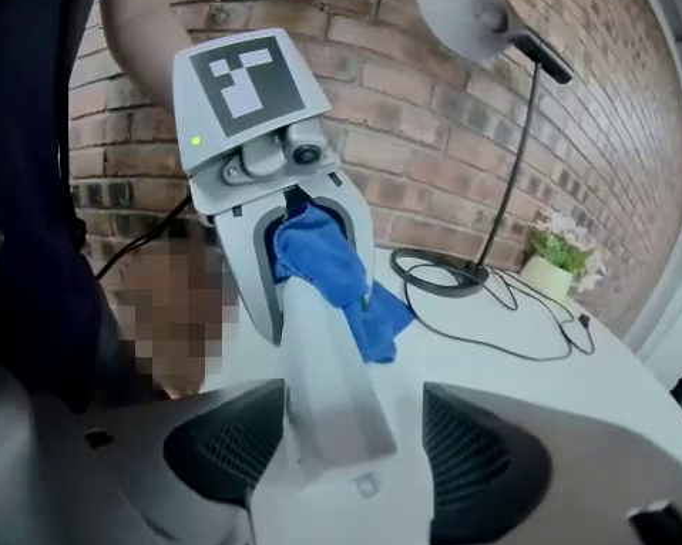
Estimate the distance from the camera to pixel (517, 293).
35.4 cm.
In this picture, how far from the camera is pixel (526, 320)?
26.8 cm.
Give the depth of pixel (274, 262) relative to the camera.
14.3 cm.
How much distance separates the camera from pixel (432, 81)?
26.1 cm.
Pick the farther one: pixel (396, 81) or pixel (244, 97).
Pixel (396, 81).
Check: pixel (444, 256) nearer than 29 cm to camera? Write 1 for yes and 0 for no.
0
